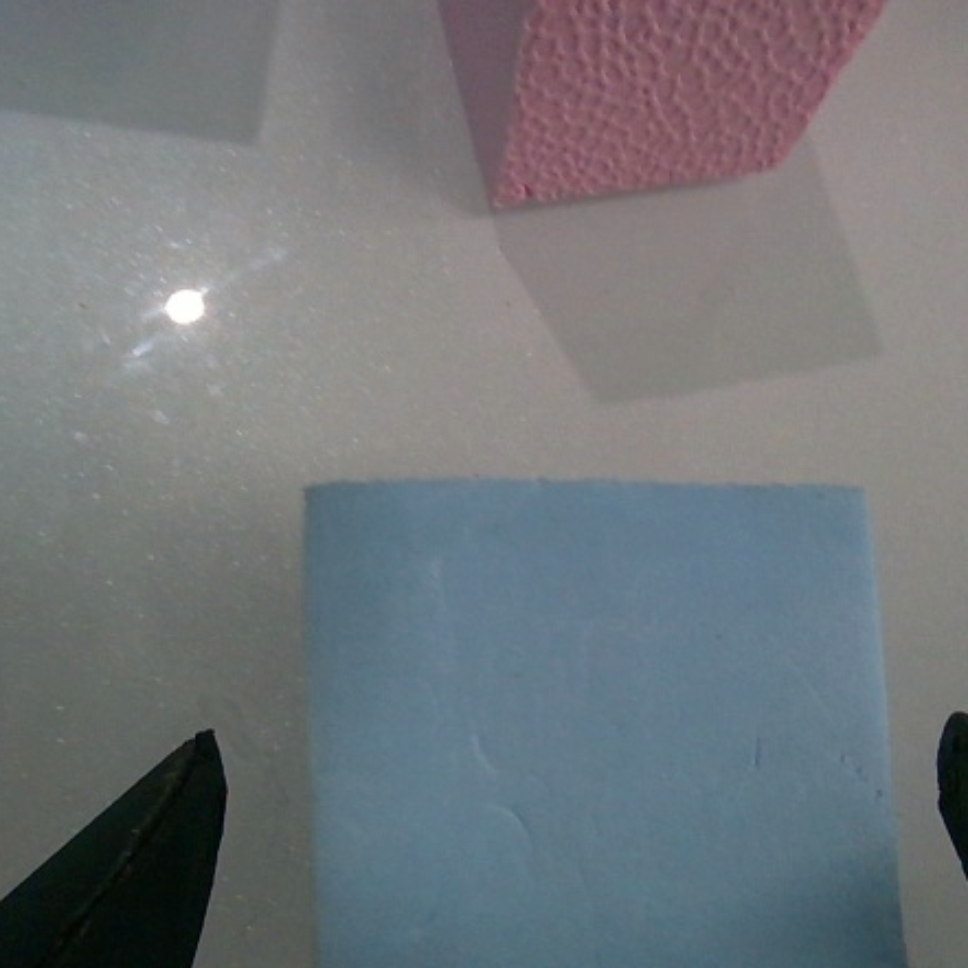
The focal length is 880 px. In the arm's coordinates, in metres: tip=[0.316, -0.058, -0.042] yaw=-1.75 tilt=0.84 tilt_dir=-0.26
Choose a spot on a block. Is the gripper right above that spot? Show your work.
Block: at (602, 822)
Where the gripper would land: (554, 724)
Gap right in the picture ~ 0.001 m
Gap up in the picture ~ -0.010 m
Picture right, in the arm's axes = (cos(yaw), sin(yaw)) = (cos(-1.75), sin(-1.75)) = (-0.178, -0.984)
Picture up, in the arm's axes = (-sin(yaw), cos(yaw)) = (0.984, -0.178)
Move = gap right * picture right + gap up * picture up = 0.001 * (-0.178, -0.984) + (-0.010) * (0.984, -0.178) = (-0.010, 0.001) m
New position = tip + move = (0.316, -0.058) + (-0.010, 0.001) = (0.306, -0.057) m
Length of the move = sqrt((-0.010)**2 + 0.001**2) = 0.010 m
Lined up (within 0.02 m)? 0.010 < 0.02, so yes
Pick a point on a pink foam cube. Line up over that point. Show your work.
Pink foam cube: at (593, 97)
Where the gripper would land: (554, 724)
Gap right in the picture ~ 0.009 m
Gap up in the picture ~ 0.103 m
Picture right, in the arm's axes = (cos(yaw), sin(yaw)) = (cos(-1.75), sin(-1.75)) = (-0.178, -0.984)
Picture up, in the arm's axes = (-sin(yaw), cos(yaw)) = (0.984, -0.178)
Move = gap right * picture right + gap up * picture up = 0.009 * (-0.178, -0.984) + 0.103 * (0.984, -0.178) = (0.100, -0.027) m
New position = tip + move = (0.316, -0.058) + (0.100, -0.027) = (0.416, -0.085) m
Length of the move = sqrt(0.100**2 + (-0.027)**2) = 0.104 m
Lined up before moving (within 0.02 m)? 0.104 >= 0.02, so no
